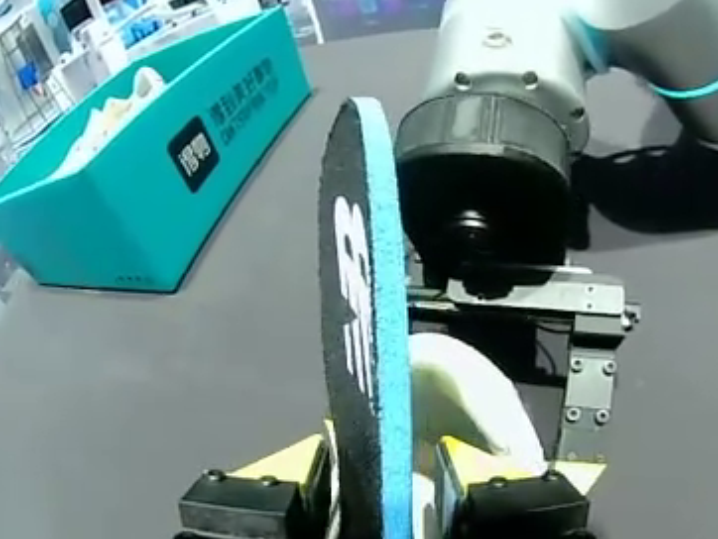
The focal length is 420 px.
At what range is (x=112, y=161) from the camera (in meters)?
0.272

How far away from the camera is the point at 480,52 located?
0.625 ft

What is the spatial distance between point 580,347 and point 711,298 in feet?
0.515

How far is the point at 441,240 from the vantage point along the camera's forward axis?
0.155 m

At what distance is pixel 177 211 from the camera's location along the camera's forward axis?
345 mm

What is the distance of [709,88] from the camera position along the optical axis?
0.163 meters

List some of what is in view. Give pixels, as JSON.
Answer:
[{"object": "insole", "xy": [367, 389]}]

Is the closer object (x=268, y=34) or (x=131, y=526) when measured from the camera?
(x=131, y=526)

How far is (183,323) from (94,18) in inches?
203.63

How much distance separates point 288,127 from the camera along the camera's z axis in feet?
1.659

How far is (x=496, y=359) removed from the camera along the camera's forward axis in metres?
0.230

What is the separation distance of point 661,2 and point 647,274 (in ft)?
0.583

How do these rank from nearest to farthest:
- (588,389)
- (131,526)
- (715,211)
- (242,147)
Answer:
1. (588,389)
2. (131,526)
3. (715,211)
4. (242,147)

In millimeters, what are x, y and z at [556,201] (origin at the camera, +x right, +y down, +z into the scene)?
(64, -23, 126)

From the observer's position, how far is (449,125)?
128mm

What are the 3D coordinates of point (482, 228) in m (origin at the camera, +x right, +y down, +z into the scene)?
(0.042, -0.014, 0.139)

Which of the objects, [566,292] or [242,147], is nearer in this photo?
[566,292]
